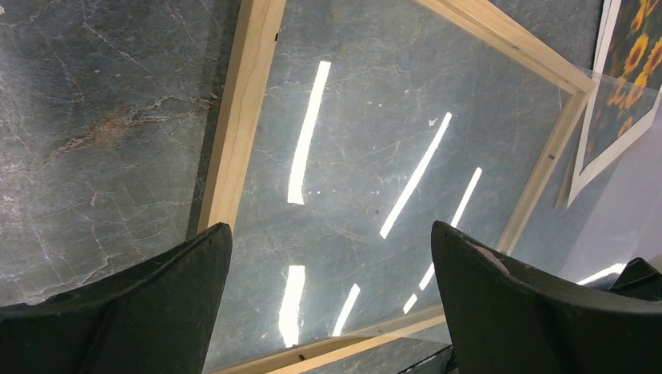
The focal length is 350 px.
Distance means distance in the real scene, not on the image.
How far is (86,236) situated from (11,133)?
58 millimetres

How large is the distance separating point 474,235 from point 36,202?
418 millimetres

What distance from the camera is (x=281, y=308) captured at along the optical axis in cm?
28.2

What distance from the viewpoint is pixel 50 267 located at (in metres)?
0.17

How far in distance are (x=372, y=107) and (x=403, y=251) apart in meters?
0.17

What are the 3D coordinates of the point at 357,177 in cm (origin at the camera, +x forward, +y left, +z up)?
(26.8, -2.1, 0.7)

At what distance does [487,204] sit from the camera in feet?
1.35

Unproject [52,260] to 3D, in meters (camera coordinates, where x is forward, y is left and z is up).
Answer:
(0.172, 0.139, -0.037)

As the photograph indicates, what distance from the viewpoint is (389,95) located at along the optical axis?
0.825ft

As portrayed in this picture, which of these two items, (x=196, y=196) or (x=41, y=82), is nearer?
(x=41, y=82)

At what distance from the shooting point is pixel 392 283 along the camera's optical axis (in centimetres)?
36.4

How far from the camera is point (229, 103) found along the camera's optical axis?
0.579 feet

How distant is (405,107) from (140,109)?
18.1 centimetres

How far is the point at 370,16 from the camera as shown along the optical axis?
21.5 cm

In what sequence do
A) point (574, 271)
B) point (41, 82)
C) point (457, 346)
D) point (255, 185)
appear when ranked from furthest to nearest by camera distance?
1. point (574, 271)
2. point (255, 185)
3. point (41, 82)
4. point (457, 346)

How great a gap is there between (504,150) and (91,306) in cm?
40.2

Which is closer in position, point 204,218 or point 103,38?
point 103,38

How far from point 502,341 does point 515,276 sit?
0.02m

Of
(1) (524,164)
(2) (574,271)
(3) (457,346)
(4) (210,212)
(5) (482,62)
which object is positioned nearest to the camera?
(3) (457,346)

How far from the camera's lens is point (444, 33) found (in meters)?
0.26

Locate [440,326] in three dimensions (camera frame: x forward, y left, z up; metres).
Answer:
(0.484, -0.154, -0.197)

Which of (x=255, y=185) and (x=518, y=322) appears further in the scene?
(x=255, y=185)

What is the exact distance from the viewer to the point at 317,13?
195mm
